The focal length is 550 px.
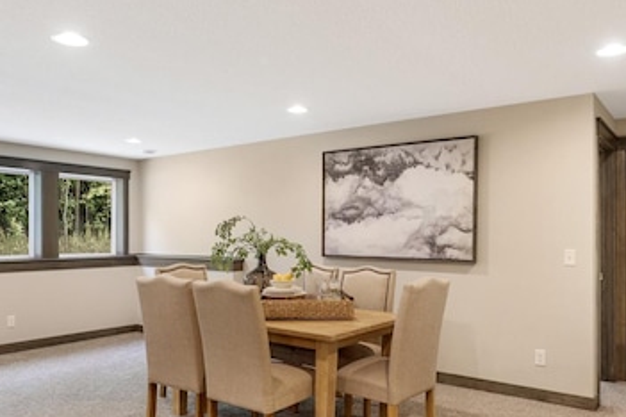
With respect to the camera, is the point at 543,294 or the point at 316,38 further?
the point at 543,294

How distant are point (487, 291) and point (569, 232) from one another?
745 millimetres

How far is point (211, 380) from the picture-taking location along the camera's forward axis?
9.41ft

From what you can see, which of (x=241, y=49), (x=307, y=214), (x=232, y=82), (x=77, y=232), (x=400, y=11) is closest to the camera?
(x=400, y=11)

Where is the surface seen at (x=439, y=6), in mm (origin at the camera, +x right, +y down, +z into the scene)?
(533, -850, 2359)

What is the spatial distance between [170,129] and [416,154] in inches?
88.2

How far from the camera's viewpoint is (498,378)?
162 inches

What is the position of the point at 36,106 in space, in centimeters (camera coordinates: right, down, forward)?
(-207, -76, 416)

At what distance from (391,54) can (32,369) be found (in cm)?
402

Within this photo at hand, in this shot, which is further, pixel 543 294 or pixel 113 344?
pixel 113 344

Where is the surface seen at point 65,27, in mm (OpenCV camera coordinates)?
(-1162, -845, 2621)

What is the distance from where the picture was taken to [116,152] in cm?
644

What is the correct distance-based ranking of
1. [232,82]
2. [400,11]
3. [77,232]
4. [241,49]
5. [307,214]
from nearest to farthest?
[400,11] → [241,49] → [232,82] → [307,214] → [77,232]

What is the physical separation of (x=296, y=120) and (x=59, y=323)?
3.49 metres

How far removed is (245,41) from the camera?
111 inches

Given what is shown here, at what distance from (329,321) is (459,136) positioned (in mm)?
2043

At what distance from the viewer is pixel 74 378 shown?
4449 mm

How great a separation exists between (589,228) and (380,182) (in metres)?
1.68

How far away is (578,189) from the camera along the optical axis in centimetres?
381

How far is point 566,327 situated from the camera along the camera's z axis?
12.6ft

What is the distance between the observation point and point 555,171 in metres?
3.92

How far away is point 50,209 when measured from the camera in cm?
604

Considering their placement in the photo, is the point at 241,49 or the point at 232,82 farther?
the point at 232,82
